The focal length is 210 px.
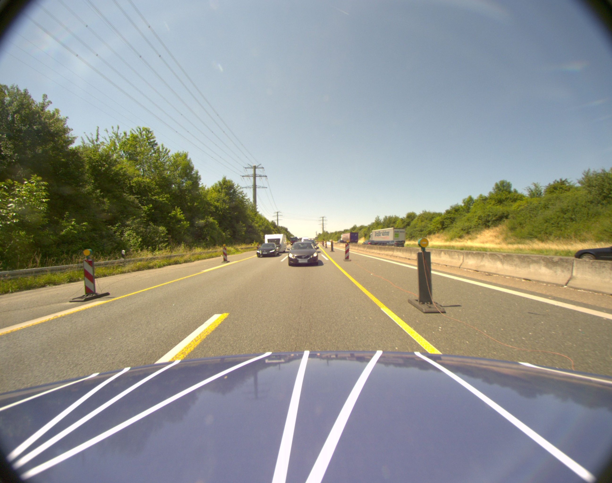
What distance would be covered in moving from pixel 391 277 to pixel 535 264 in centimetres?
434

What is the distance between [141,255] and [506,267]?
20.1 m

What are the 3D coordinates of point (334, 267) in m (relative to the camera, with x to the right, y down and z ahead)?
(1.62, 1.38, 12.86)

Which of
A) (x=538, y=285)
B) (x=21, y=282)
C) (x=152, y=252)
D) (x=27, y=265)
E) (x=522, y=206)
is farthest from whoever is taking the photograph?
(x=522, y=206)

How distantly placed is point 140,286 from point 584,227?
128ft

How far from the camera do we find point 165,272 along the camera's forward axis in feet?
42.9

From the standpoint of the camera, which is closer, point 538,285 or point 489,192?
point 538,285

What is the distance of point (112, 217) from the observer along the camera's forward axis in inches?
706

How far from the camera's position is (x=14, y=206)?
38.7ft

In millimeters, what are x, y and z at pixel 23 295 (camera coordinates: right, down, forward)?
(-10524, 1928, 7982)

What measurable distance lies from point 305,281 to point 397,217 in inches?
3062

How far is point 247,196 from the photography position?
174 ft

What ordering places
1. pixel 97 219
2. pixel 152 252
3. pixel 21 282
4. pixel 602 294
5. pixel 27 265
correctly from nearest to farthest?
1. pixel 602 294
2. pixel 21 282
3. pixel 27 265
4. pixel 97 219
5. pixel 152 252

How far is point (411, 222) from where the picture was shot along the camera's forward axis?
67.8 metres

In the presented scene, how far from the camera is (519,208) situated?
32.5 meters

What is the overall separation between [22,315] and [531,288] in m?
14.2

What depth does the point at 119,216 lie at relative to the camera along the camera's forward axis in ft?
61.1

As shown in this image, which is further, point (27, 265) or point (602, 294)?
point (27, 265)

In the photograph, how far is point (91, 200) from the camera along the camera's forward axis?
15007 millimetres

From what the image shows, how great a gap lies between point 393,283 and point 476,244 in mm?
32428

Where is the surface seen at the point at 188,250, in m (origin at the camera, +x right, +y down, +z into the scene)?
(-11.71, 0.68, 21.23)

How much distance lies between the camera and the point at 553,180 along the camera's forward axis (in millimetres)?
35224

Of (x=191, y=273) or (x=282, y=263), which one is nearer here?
(x=191, y=273)
